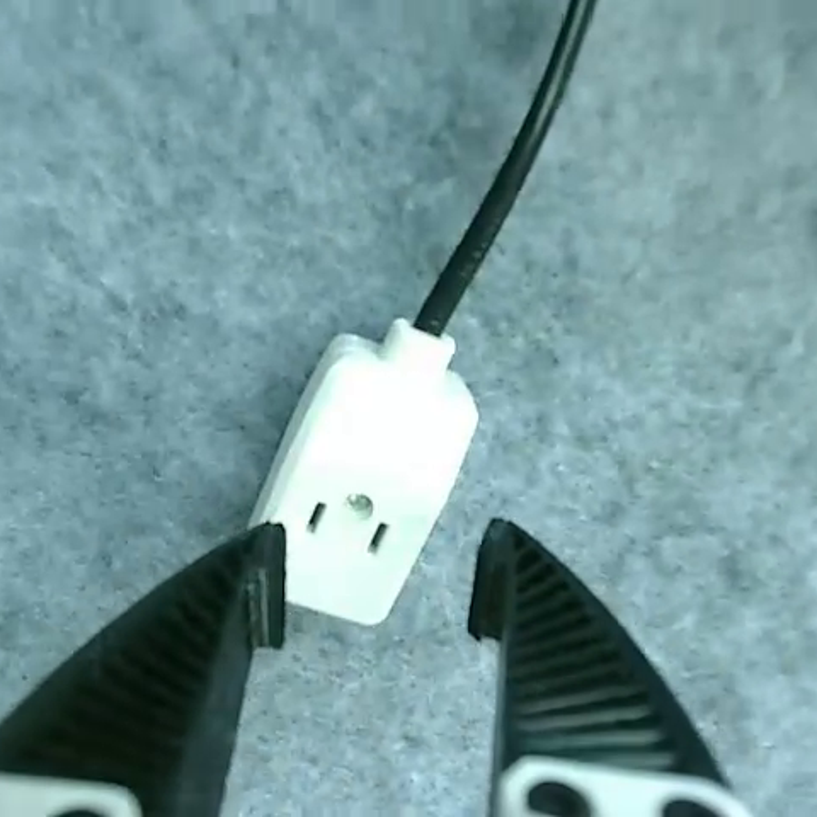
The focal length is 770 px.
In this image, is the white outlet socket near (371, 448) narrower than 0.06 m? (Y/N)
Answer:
Y.
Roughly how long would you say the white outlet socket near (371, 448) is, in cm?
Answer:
Somewhere around 5.6 cm.
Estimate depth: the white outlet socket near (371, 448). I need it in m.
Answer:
I'd say 0.131 m.
